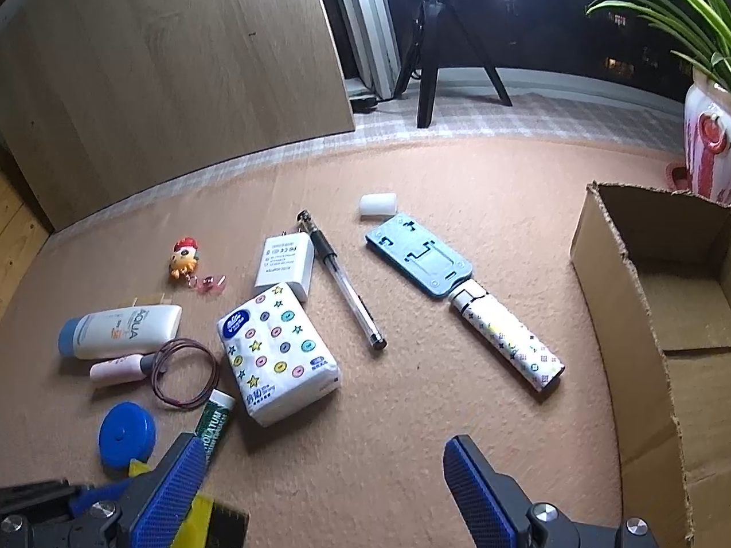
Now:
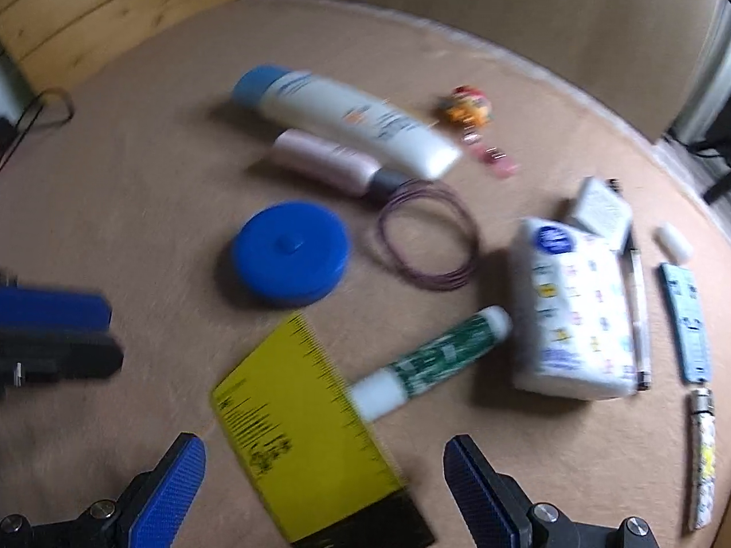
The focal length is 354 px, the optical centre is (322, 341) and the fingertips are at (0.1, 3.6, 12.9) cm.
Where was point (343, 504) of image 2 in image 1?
[202, 535]
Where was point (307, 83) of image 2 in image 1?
[88, 325]
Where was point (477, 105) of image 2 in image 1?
[183, 256]
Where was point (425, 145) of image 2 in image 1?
[159, 320]
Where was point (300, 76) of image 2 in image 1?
[84, 321]
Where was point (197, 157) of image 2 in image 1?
[65, 406]
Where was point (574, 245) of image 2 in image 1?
[248, 314]
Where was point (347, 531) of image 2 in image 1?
[212, 547]
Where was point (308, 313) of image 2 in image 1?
[149, 463]
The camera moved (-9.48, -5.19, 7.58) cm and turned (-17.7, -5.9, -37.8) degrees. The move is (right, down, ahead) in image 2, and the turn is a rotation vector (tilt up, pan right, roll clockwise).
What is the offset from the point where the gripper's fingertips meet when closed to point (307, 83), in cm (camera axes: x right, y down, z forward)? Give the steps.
Same point in image 1: (88, 325)
Lens distortion: too large to triangulate
Depth ≈ 16.7 cm
Right of the camera ≈ -0.9 cm
Down from the camera ≈ -15.2 cm
From the fingertips = (right, down, depth) − fingertips = (-0.9, -15.2, 16.7) − (0.1, 3.6, 12.9) = (-1.0, -18.8, 3.8) cm
Between the fingers? no
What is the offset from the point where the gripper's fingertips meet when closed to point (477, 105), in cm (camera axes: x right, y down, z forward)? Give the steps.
Same point in image 1: (183, 256)
Lens distortion: too large to triangulate
Depth ≈ 17.2 cm
Right of the camera ≈ 9.8 cm
Down from the camera ≈ -15.1 cm
From the fingertips = (right, down, depth) − fingertips = (9.8, -15.1, 17.2) − (0.1, 3.6, 12.9) = (9.7, -18.7, 4.3) cm
Between the fingers? no
